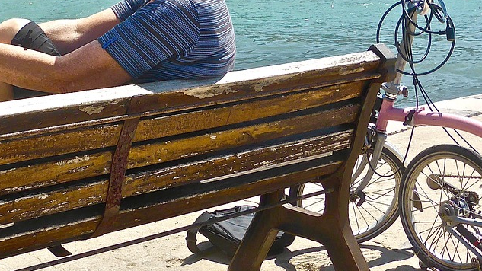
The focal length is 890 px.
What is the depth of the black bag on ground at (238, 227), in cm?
301.4
